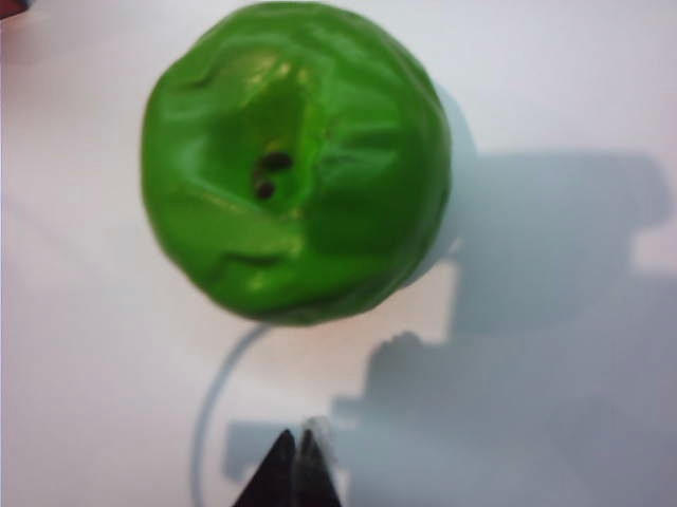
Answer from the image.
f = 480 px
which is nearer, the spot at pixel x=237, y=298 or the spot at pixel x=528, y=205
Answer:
The spot at pixel x=237, y=298
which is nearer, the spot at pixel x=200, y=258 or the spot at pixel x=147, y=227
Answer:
The spot at pixel x=200, y=258
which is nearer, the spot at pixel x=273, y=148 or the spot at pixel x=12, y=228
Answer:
The spot at pixel x=273, y=148
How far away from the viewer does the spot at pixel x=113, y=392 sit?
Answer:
18.4 centimetres
